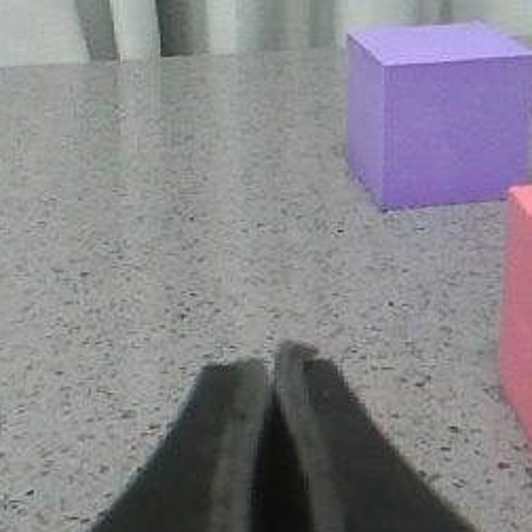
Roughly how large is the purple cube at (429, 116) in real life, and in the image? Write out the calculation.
Actual size ≈ 7.6 cm
Endpoints: (349, 116), (530, 116)
Size in pixels = 530 - 349 = 181 px
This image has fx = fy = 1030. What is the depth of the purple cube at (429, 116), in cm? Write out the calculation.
Distance from the camera = focal length × actual size / size in pixels = 1030 × 7.6 / 181 = 43.2 cm
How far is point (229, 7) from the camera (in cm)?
65.7
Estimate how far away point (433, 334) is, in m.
0.32
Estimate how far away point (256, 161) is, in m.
0.47
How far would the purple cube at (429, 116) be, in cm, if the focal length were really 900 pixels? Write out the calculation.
Distance from the camera = focal length × actual size / size in pixels = 900 × 7.6 / 181 = 37.8 cm
